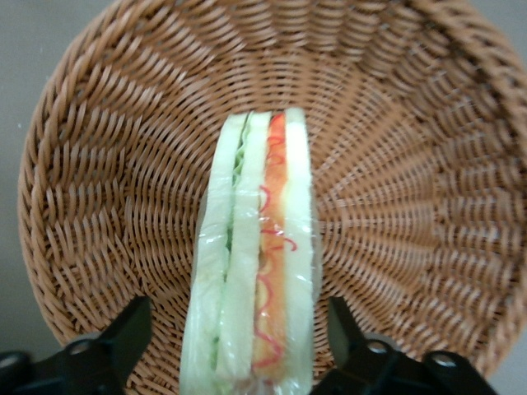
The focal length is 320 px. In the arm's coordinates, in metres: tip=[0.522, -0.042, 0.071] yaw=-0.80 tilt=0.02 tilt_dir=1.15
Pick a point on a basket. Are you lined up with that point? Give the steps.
Basket: pixel (410, 90)
Where the gripper would land: (242, 303)
Gap right in the picture ≈ 0.102 m
Gap up in the picture ≈ 0.114 m
Picture right, in the arm's axes = (cos(yaw), sin(yaw)) = (cos(-0.80), sin(-0.80)) = (0.697, -0.717)
Picture up, in the arm's axes = (-sin(yaw), cos(yaw)) = (0.717, 0.697)
Move = gap right × picture right + gap up × picture up = 0.102 × (0.697, -0.717) + 0.114 × (0.717, 0.697) = (0.153, 0.006) m
Target = tip + move = (0.522, -0.042) + (0.153, 0.006) = (0.675, -0.036) m
Length of the move = √(0.153² + 0.006²) = 0.153 m
Lined up (within 0.02 m)? 0.153 ≥ 0.02, so no
